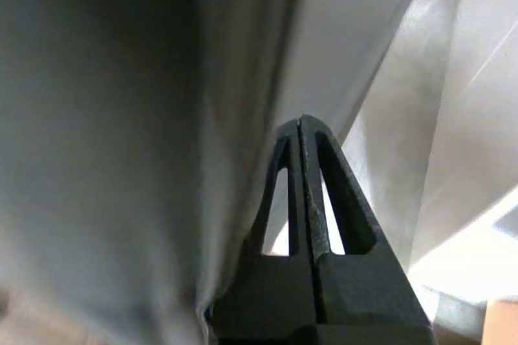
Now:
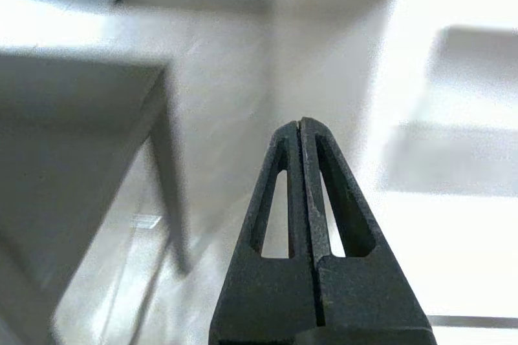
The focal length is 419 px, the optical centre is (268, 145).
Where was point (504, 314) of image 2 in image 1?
out of view
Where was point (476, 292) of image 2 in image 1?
out of view
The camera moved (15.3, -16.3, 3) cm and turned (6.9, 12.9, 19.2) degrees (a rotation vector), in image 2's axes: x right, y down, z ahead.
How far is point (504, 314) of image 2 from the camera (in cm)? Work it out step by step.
In image 1: out of view, so can't triangulate
Depth by eye ≈ 44.5 cm
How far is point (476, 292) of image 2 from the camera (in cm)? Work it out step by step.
In image 1: out of view, so can't triangulate
Depth by eye ≈ 45.4 cm
